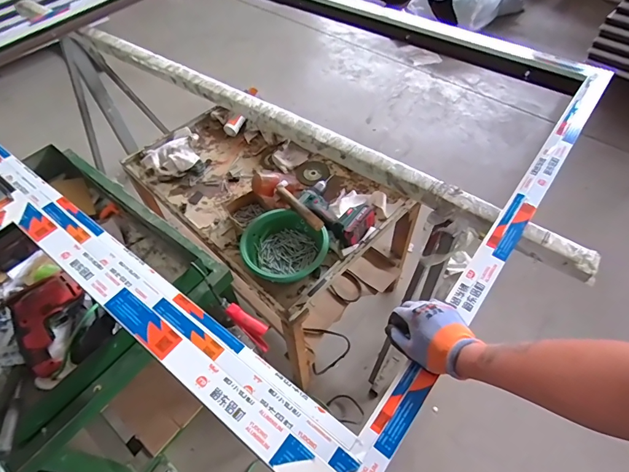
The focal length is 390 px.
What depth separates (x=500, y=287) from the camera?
1863mm

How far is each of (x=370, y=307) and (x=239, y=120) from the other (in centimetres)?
91.2

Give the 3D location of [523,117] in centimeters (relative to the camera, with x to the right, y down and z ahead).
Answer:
(125.4, -70.9, 231.6)

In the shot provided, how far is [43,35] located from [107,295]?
1363mm

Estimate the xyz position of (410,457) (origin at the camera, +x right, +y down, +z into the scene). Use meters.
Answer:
(0.322, 0.742, 1.295)

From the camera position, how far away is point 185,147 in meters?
1.266

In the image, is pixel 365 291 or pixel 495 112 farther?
pixel 495 112

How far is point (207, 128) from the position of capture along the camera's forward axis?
1.404m

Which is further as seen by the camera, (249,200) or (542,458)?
(542,458)

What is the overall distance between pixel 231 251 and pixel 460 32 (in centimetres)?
95.2

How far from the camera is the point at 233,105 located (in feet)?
3.654

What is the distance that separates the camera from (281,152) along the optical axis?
4.239 feet

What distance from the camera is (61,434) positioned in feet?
2.370

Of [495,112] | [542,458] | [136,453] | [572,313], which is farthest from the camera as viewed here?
[495,112]

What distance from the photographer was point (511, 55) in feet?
3.596

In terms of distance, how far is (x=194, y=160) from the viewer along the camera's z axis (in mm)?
1252

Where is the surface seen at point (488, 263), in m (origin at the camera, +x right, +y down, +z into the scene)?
(0.303, 0.049, 0.675)

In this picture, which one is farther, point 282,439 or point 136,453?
point 136,453

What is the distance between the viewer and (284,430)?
526mm

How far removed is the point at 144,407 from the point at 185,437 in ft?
0.629

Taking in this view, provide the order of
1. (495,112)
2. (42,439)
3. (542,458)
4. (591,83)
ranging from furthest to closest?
1. (495,112)
2. (542,458)
3. (591,83)
4. (42,439)

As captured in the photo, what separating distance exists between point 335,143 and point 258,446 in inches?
27.37

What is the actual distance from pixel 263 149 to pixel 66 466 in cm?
102.0
